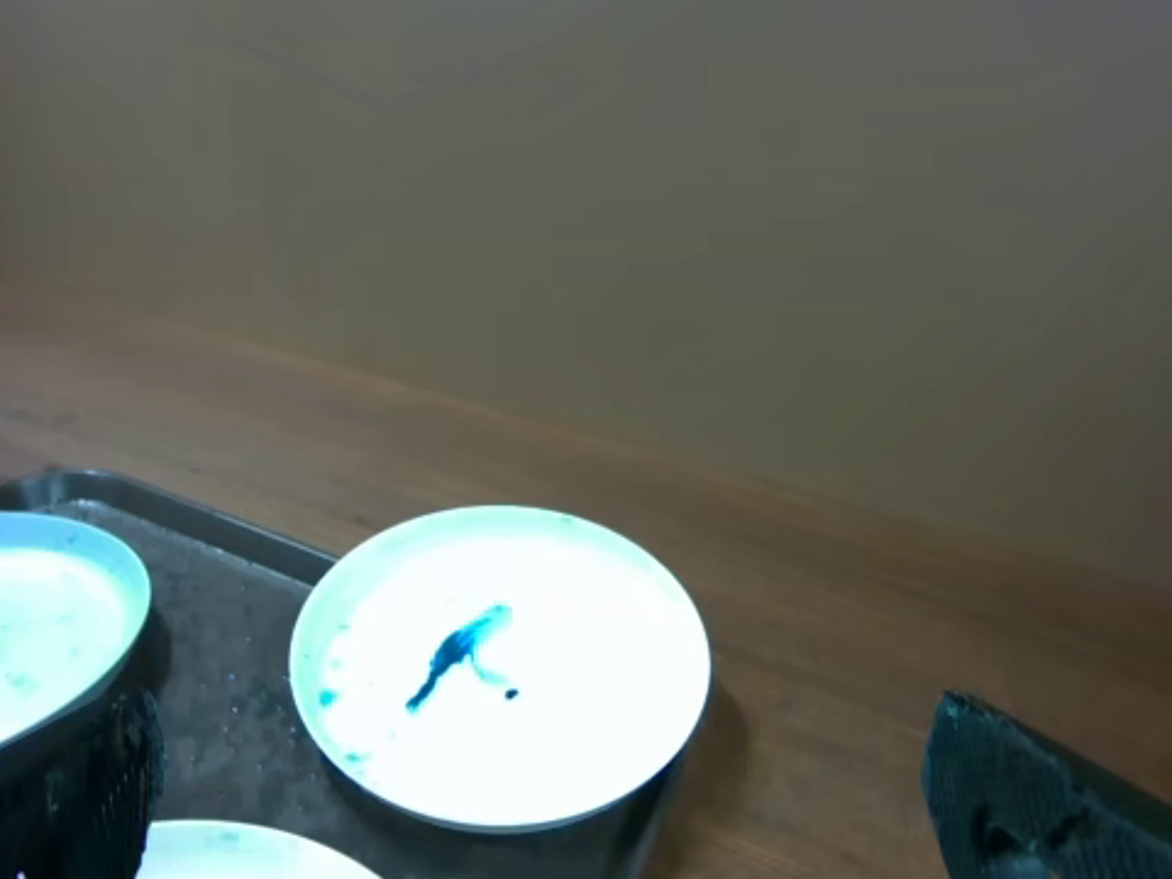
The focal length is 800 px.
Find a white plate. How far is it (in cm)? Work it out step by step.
Location: (548, 723)
Opposite edges: (291, 670), (709, 670)
Span in the image = 709 - 291 = 418 px
Physical span ≈ 17.8 cm
Depth = focal length × physical span / span in the image = 800 × 17.8 / 418 = 34.1 cm
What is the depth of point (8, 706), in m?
0.321
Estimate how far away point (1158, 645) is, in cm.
48.2
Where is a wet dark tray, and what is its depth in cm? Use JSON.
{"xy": [235, 575], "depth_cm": 42.2}
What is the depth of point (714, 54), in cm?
53.3
